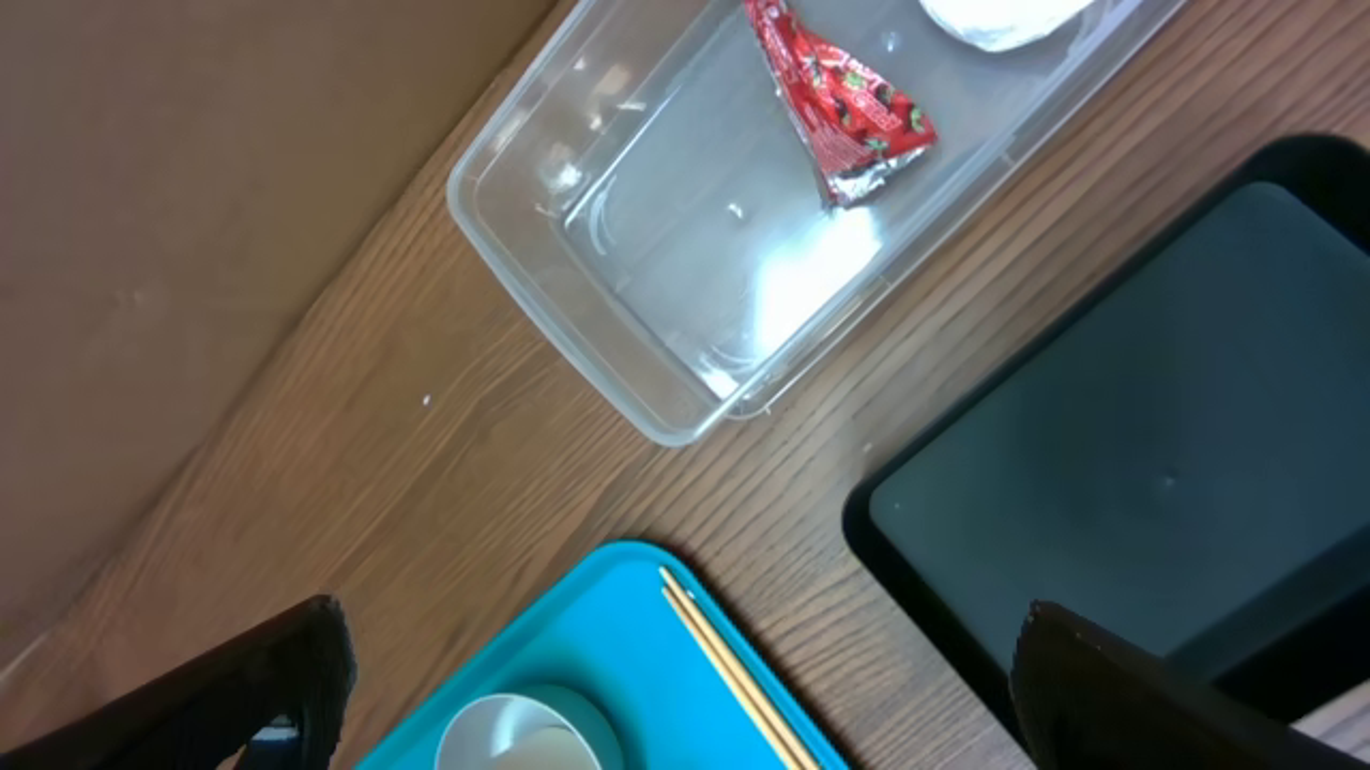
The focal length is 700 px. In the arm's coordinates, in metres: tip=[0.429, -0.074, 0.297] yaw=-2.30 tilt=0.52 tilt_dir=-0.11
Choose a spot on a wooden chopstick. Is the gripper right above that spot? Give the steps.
Wooden chopstick: at (716, 651)
Where the gripper would land: (856, 437)
Offset right in the picture ≈ -0.078 m
Offset up in the picture ≈ -0.129 m
Picture right, in the arm's axes = (cos(yaw), sin(yaw)) = (cos(-2.30), sin(-2.30)) = (-0.666, -0.746)
Picture up, in the arm's axes = (-sin(yaw), cos(yaw)) = (0.746, -0.666)
Move = offset right * picture right + offset up * picture up = -0.078 * (-0.666, -0.746) + (-0.129) * (0.746, -0.666) = (-0.044, 0.144) m
Target = tip + move = (0.429, -0.074) + (-0.044, 0.144) = (0.385, 0.070) m
Distance to move = sqrt((-0.044)^2 + 0.144^2) = 0.151 m
Lined up (within 0.02 m)? 0.151 >= 0.02, so no
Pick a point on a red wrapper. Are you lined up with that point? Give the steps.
Red wrapper: at (863, 127)
Where the gripper would land: (856, 437)
Offset right in the picture ≈ 0.006 m
Offset up in the picture ≈ 0.163 m
Picture right, in the arm's axes = (cos(yaw), sin(yaw)) = (cos(-2.30), sin(-2.30)) = (-0.666, -0.746)
Picture up, in the arm's axes = (-sin(yaw), cos(yaw)) = (0.746, -0.666)
Move = offset right * picture right + offset up * picture up = 0.006 * (-0.666, -0.746) + 0.163 * (0.746, -0.666) = (0.118, -0.113) m
Target = tip + move = (0.429, -0.074) + (0.118, -0.113) = (0.547, -0.187) m
Distance to move = sqrt(0.118^2 + (-0.113)^2) = 0.163 m
Lined up (within 0.02 m)? 0.163 >= 0.02, so no
